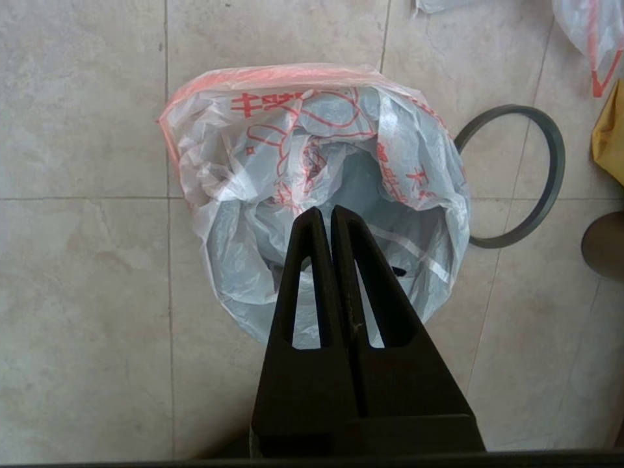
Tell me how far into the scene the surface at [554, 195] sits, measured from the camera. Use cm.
80.7 cm.

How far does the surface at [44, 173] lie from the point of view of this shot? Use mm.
526 mm.

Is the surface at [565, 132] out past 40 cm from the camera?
Yep.

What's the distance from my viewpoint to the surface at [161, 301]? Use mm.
624 mm.

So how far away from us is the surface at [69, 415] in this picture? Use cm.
63.1 cm.

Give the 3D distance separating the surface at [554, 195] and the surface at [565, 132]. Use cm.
11.6 cm.

